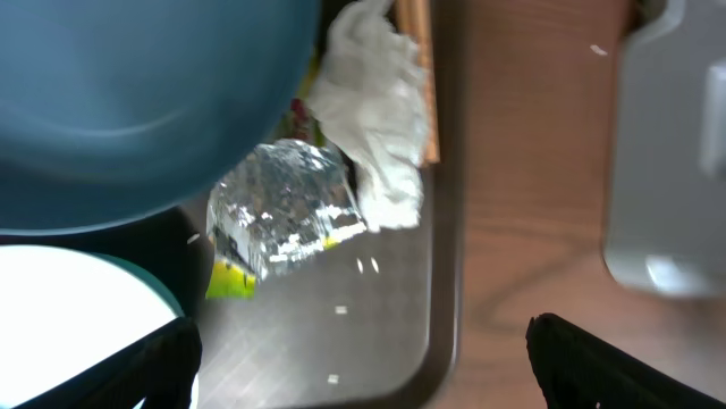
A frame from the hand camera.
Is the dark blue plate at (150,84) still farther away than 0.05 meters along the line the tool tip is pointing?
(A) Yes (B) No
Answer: (A)
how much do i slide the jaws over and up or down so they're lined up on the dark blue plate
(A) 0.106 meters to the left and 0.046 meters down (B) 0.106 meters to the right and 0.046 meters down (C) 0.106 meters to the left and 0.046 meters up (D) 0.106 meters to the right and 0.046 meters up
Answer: (C)
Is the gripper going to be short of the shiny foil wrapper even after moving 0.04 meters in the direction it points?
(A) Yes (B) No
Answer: (A)
